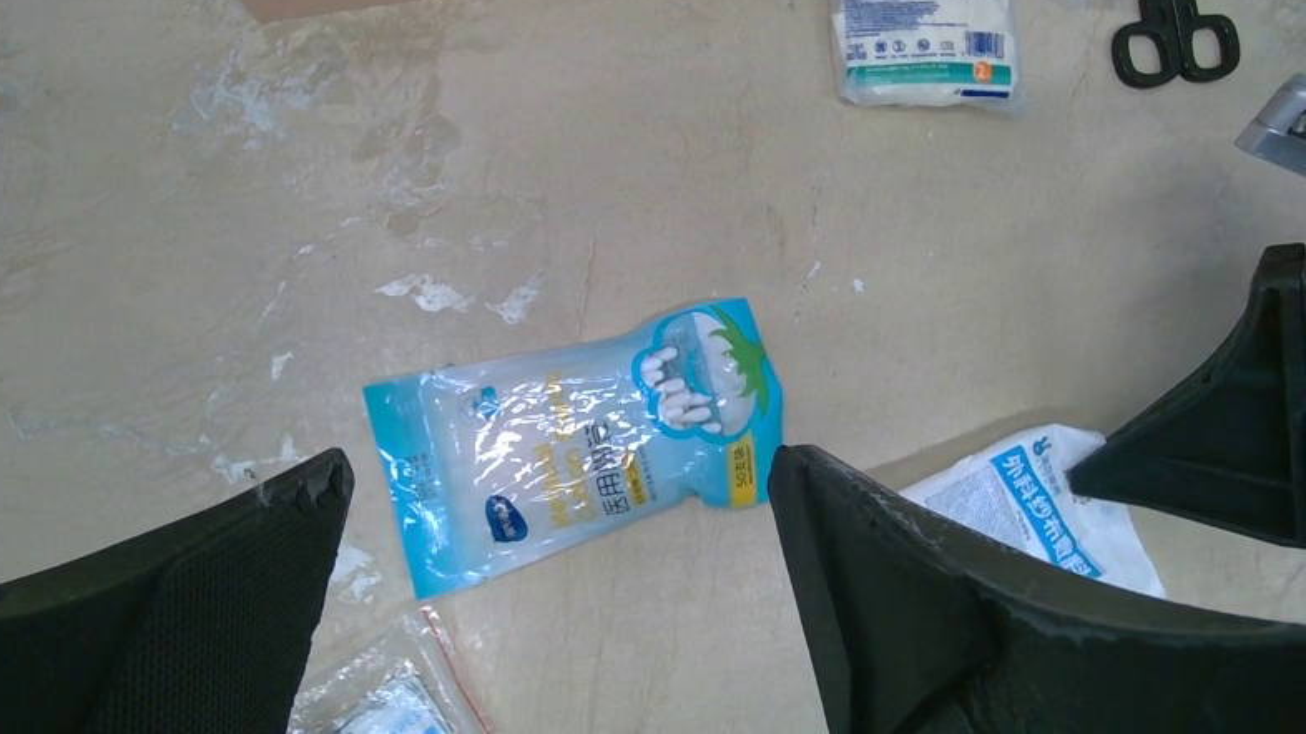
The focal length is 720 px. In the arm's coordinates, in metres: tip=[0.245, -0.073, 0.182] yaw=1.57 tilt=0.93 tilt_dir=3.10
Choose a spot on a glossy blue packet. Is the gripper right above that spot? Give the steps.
Glossy blue packet: pixel (545, 444)
Going straight down, the gripper lands at: (570, 438)
Gap right in the image ≈ -0.010 m
Gap up in the image ≈ -0.002 m
Image right, in the arm's axes = (cos(yaw), sin(yaw)) = (cos(1.57), sin(1.57)) = (0.001, 1.000)
Image up, in the arm's axes = (-sin(yaw), cos(yaw)) = (-1.000, 0.001)
Move = gap right * image right + gap up * image up = -0.010 * (0.001, 1.000) + (-0.002) * (-1.000, 0.001) = (0.002, -0.010) m
New position = tip + move = (0.245, -0.073) + (0.002, -0.010) = (0.247, -0.083) m
Distance to move = sqrt(0.002^2 + (-0.010)^2) = 0.010 m
Lined up (within 0.02 m)? 0.010 < 0.02, so yes
